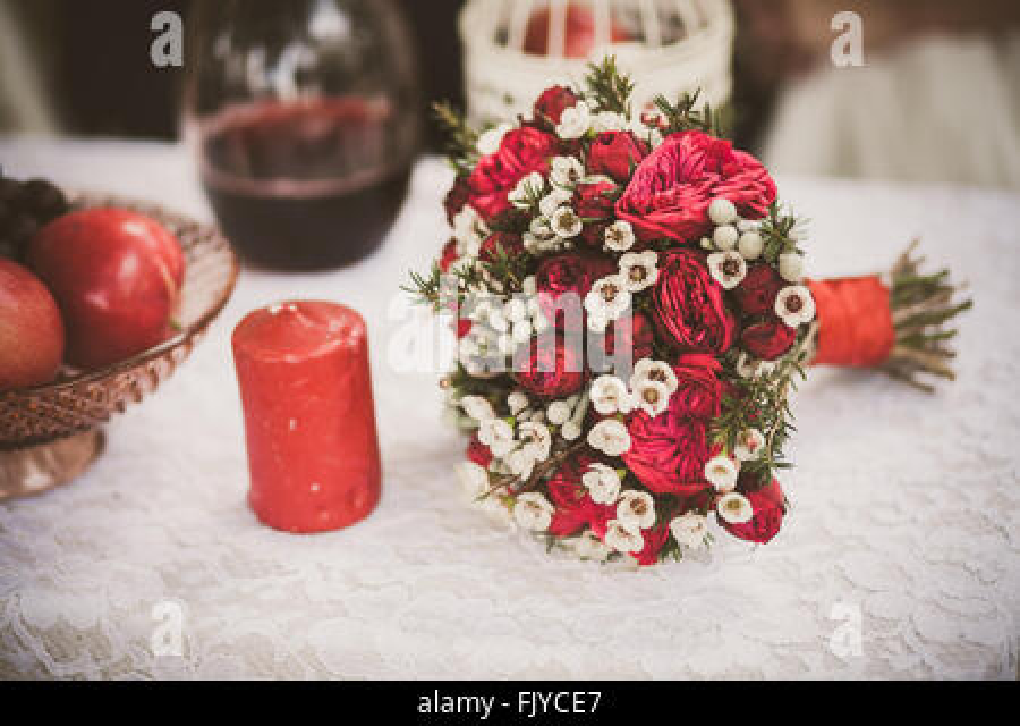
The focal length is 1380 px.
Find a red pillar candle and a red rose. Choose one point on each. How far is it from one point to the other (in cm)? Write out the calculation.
Red pillar candle: at (307, 416), depth: about 62.7 cm
Red rose: at (692, 187), depth: about 57.7 cm
Difference across the image: about 19.5 cm
Depth difference = 62.7 - 57.7 = 5.0 cm
Distance = sqrt(difference across the image^2 + depth difference^2) = sqrt(19.5^2 + 5.0^2) = 20.1 cm
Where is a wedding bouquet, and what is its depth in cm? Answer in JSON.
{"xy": [644, 323], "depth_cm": 58.8}
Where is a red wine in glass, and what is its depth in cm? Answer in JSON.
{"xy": [307, 178], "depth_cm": 83.0}
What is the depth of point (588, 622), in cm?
60.8
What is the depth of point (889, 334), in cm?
74.0
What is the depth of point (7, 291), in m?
0.628
